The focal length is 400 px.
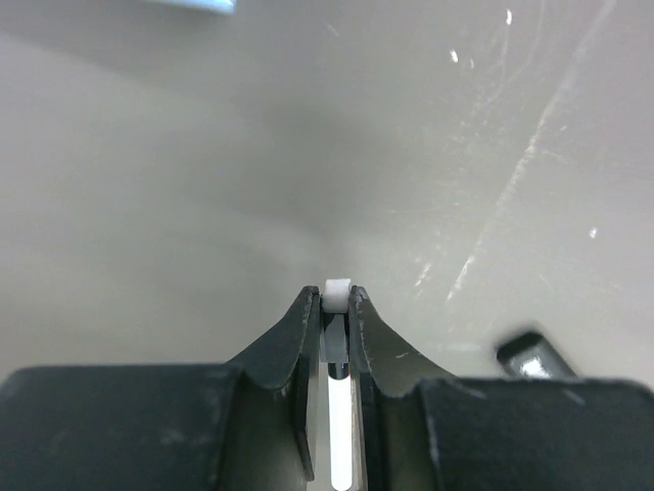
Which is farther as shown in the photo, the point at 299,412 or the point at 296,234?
the point at 296,234

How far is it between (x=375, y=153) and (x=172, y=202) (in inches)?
3.63

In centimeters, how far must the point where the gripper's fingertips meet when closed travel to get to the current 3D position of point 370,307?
3.0

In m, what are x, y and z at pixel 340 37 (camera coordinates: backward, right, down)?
(-0.145, 0.003, -0.076)

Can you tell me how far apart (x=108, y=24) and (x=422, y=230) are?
148mm

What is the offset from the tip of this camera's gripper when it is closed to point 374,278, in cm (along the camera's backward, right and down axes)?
(-3.4, 1.8, -0.4)

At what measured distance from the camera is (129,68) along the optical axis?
156 millimetres

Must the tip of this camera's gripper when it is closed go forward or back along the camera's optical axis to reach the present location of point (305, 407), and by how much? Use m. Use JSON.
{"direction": "back", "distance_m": 0.069}

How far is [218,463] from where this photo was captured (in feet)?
0.117

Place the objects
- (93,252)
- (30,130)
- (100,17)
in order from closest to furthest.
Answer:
(100,17)
(30,130)
(93,252)

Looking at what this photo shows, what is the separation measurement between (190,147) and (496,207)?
13.0 cm

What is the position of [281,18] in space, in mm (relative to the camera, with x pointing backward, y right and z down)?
(-144, -18, -83)

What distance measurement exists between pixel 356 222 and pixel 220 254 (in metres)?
0.065

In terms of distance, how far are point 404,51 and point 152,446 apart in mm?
149

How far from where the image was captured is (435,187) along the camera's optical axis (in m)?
0.164

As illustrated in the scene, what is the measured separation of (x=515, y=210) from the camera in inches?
6.47

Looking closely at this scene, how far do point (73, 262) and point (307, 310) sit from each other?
0.144m

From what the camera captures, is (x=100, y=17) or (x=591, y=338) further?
(x=591, y=338)

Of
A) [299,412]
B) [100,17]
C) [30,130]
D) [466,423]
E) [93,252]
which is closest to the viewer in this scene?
[466,423]

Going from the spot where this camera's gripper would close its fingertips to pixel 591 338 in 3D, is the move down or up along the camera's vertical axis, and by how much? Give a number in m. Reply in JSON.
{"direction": "down", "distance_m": 0.024}

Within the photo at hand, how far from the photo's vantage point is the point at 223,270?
0.621ft

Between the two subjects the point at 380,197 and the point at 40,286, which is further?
the point at 40,286

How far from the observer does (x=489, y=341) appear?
191mm

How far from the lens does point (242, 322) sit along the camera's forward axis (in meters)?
0.200

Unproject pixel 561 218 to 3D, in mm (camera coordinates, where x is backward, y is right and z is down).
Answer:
(-164, 95, -11)

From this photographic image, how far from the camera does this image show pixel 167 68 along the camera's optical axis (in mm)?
155

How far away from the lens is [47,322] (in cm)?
21.3
